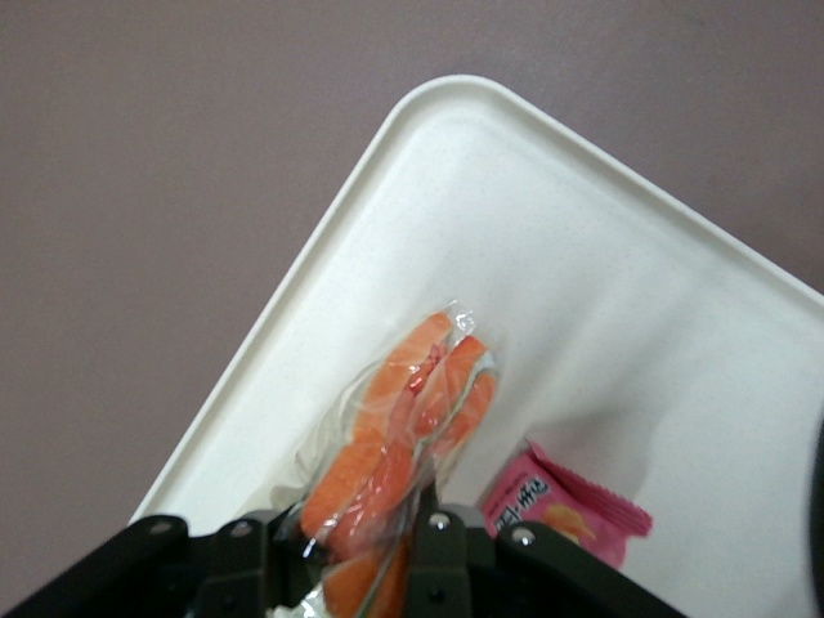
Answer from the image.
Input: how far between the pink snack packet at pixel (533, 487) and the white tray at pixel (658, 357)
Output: approx. 7.5 cm
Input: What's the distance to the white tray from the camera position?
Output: approx. 20.5 cm
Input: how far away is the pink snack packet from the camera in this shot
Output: approx. 19.0 cm
